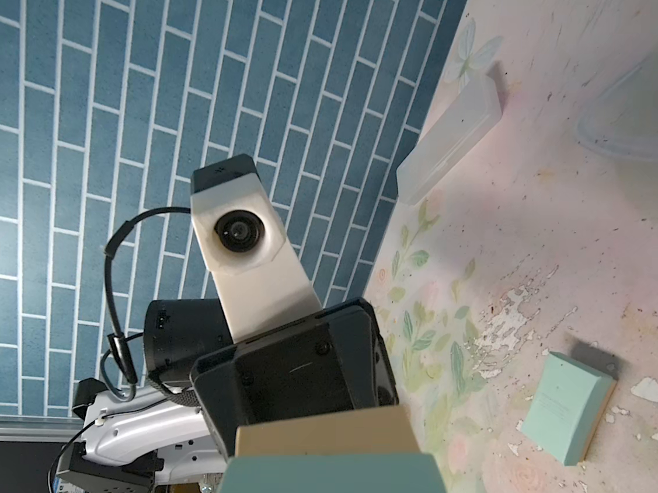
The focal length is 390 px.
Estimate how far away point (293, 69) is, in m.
0.615
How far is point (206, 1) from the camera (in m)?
0.546
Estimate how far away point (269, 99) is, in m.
0.625
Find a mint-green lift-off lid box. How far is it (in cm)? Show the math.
Pixel: (575, 390)
Opposite edges: (547, 451), (583, 364)
Size in pixels = √((583 − 547)² + (451 − 364)²) = 94 px
Real size ≈ 7.9 cm
Distance = focal length × real size ÷ size in pixels = 390 × 7.9 ÷ 94 = 32.8 cm
